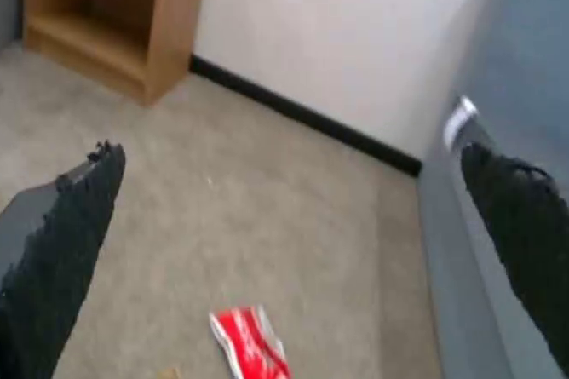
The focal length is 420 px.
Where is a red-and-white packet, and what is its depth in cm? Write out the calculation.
Pixel: (253, 360)
Endpoints: (231, 372), (284, 350)
Apparent size = √((284 - 231)² + (372 - 350)²) = 57 px
Actual size ≈ 8.8 cm
Depth = focal length · actual size / apparent size = 420 · 8.8 / 57 = 64.8 cm
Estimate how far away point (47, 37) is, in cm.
118.4
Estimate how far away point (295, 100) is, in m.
1.409
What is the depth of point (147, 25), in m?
1.414
